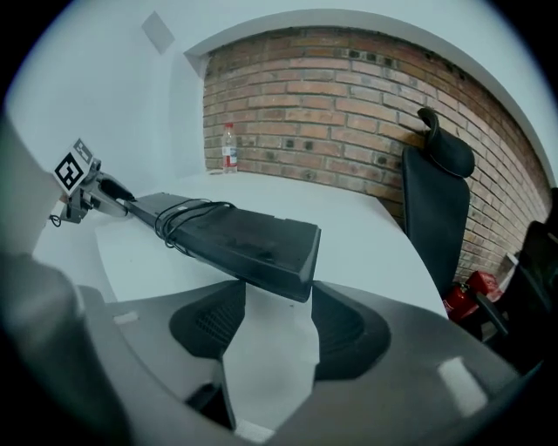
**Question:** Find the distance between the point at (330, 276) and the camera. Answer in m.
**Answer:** 0.148 m from the camera.

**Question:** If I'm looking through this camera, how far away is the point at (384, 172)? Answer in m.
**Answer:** 0.408 m, roughly.

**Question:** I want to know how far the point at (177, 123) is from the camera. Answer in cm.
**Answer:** Roughly 46.7 cm.

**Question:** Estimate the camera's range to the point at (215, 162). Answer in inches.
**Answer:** Estimated at 26.2 in.

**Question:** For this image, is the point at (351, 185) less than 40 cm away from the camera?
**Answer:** no

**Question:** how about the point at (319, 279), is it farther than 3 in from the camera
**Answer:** yes

